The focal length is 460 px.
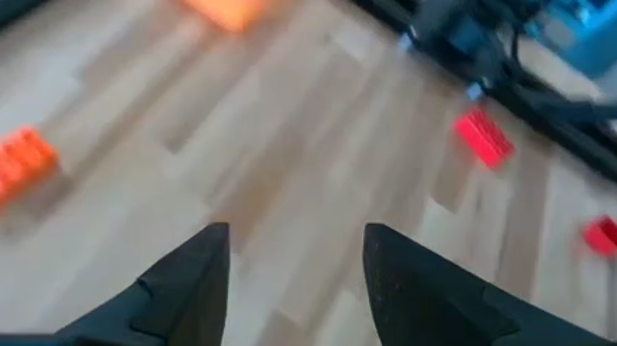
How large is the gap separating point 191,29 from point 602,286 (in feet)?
1.670

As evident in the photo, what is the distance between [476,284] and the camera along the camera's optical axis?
7.9cm

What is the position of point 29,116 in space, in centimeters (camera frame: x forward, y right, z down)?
(34.5, -22.2, -4.5)

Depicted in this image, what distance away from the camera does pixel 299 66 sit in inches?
19.55

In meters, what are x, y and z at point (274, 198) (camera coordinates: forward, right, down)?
(0.405, -0.031, 0.022)

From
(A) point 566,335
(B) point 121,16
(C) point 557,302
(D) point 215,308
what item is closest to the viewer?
(A) point 566,335

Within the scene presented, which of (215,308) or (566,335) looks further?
(215,308)

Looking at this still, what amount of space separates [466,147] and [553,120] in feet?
0.470

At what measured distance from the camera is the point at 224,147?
1.340ft

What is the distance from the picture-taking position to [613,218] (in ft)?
1.929

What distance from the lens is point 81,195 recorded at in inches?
13.17

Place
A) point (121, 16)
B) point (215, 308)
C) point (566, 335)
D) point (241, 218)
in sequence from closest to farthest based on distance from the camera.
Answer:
point (566, 335), point (215, 308), point (241, 218), point (121, 16)

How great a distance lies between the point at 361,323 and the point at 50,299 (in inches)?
9.26

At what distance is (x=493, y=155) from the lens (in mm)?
533

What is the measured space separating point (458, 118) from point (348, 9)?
0.190 m

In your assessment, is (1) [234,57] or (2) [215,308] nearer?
(2) [215,308]

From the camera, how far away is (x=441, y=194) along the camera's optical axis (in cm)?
49.0

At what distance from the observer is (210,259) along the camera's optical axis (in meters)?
0.082

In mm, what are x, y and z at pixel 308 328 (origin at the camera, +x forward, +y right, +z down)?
(362, -1, 121)

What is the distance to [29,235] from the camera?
1.005 ft

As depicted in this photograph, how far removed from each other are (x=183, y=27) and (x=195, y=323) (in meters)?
0.436

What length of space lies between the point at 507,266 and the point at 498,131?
16.0 cm

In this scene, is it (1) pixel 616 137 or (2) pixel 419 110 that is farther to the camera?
(1) pixel 616 137
